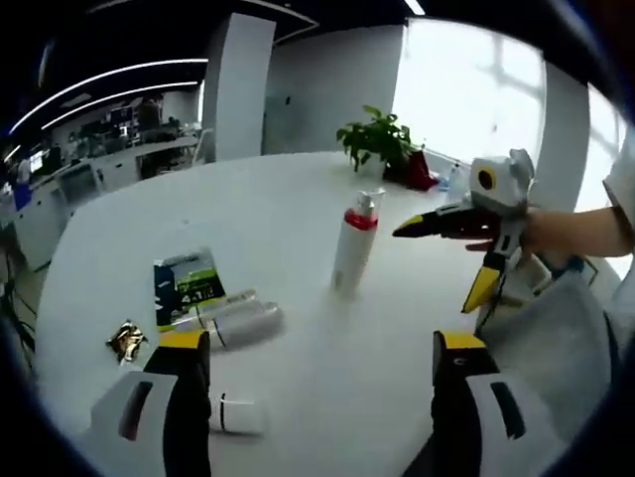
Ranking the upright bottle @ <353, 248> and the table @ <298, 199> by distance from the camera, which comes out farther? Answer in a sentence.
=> Out of the upright bottle @ <353, 248> and the table @ <298, 199>, the one further from the camera is the table.
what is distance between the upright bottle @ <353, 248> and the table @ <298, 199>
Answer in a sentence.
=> The 3D distance between the upright bottle @ <353, 248> and the table @ <298, 199> comes to 39.2 cm.
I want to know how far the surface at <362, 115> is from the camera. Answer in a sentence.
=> In camera coordinates, the surface at <362, 115> has a depth of 230.5 cm.
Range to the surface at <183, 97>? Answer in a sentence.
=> From the viewpoint of this photo, the surface at <183, 97> is 332.7 cm away.
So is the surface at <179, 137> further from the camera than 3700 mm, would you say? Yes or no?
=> no
